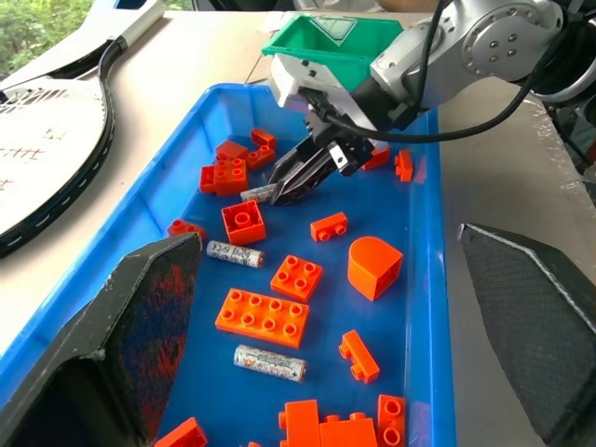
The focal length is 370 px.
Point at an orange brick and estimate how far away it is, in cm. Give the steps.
Location: (255, 316)
Edge pixels: (221, 307), (304, 327)
Size in the image = √((304 - 221)² + (327 - 307)²) = 85 px
Actual size ≈ 5.8 cm
Distance = focal length × actual size / size in the image = 370 × 5.8 / 85 = 25.2 cm
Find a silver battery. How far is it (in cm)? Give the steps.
Location: (272, 363)
Edge pixels: (234, 353), (304, 372)
Size in the image = √((304 - 234)² + (372 - 353)²) = 73 px
Actual size ≈ 4.5 cm
Distance = focal length × actual size / size in the image = 370 × 4.5 / 73 = 22.8 cm
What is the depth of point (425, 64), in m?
0.237
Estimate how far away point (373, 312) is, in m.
0.250
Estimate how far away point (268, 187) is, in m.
0.318
